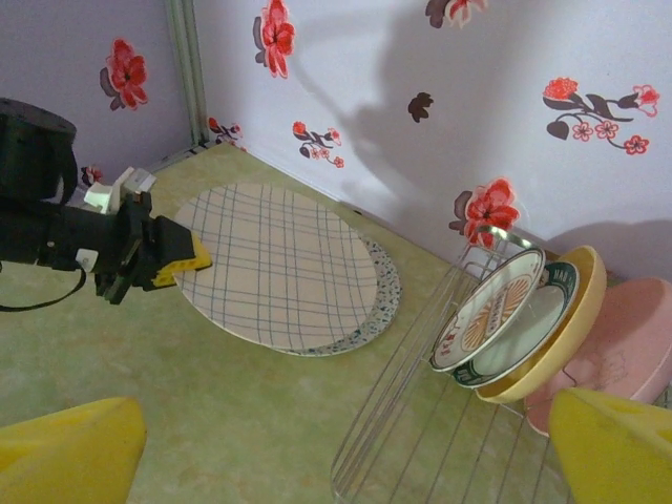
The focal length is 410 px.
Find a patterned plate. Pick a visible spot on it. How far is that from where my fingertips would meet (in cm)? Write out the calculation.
Where the fingertips would meet: at (346, 412), depth ≈ 9.3 cm
Patterned plate: at (290, 284), depth ≈ 47.3 cm
Forward = object depth - fingertip depth = 47.3 - 9.3 = 38.0 cm
Right of the fingertips ≈ -5.8 cm
Down from the fingertips ≈ 0.0 cm
Total distance = sqrt(forward^2 + right^2 + down^2) = sqrt(38.0^2 + (-5.8)^2 + 0.0^2) = 38.4 cm
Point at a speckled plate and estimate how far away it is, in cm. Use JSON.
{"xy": [389, 296], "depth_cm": 57.0}
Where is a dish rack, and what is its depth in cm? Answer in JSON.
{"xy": [423, 441], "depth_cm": 45.0}
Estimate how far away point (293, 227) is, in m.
0.540
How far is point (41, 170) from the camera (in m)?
0.306
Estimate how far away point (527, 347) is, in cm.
38.9
